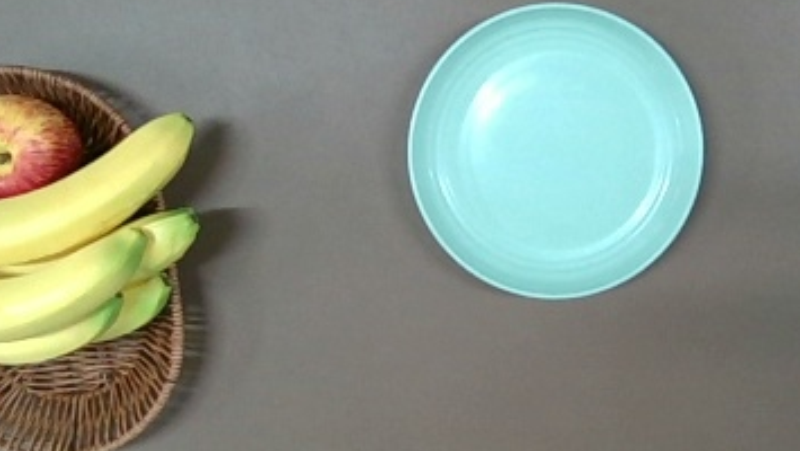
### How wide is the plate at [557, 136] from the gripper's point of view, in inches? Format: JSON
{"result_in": 7.8}

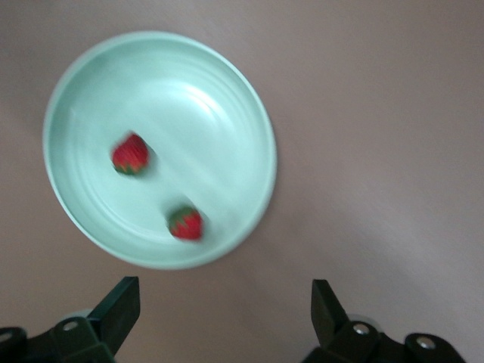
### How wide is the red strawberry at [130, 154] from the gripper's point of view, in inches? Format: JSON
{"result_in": 1.3}

